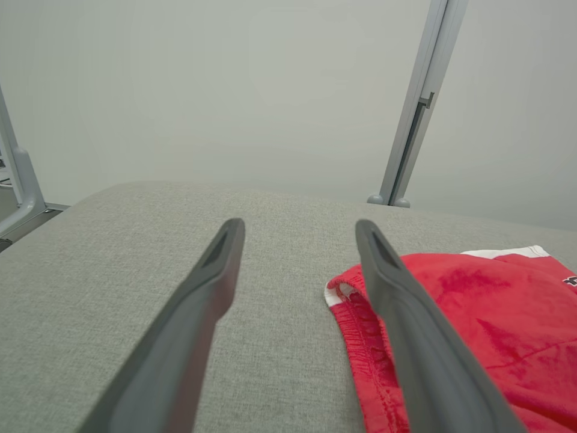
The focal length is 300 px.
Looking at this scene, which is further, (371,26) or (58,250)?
(371,26)

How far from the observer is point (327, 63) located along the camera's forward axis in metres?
0.64

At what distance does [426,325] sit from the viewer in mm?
64

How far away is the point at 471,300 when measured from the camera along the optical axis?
9.44 inches

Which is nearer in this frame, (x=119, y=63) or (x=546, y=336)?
(x=546, y=336)

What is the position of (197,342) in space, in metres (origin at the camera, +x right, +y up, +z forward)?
(-0.020, -0.028, 0.069)

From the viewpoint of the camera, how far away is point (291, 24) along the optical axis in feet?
2.01

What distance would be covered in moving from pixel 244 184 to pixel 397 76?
47.0 centimetres

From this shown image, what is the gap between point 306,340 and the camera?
0.745ft

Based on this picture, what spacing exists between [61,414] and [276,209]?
0.959 feet

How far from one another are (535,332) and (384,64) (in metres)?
0.59

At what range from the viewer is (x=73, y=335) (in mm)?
228

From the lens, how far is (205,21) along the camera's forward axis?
635 mm

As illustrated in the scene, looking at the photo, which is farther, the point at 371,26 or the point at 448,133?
the point at 448,133

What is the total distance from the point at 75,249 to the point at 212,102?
1.698 ft

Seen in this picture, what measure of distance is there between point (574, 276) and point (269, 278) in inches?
12.20

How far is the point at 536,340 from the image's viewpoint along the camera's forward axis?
20.1cm

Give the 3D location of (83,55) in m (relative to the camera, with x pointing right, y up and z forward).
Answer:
(-0.493, 0.389, 0.717)

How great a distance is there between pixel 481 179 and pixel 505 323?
62.2cm

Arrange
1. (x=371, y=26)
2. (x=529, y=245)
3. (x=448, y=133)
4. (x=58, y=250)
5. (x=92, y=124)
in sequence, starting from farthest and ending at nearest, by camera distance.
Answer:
(x=92, y=124) → (x=448, y=133) → (x=371, y=26) → (x=529, y=245) → (x=58, y=250)

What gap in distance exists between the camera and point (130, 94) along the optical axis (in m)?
0.75

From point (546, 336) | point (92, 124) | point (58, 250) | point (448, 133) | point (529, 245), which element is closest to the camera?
point (546, 336)

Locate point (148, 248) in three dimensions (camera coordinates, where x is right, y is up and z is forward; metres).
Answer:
(-0.146, -0.033, 0.321)
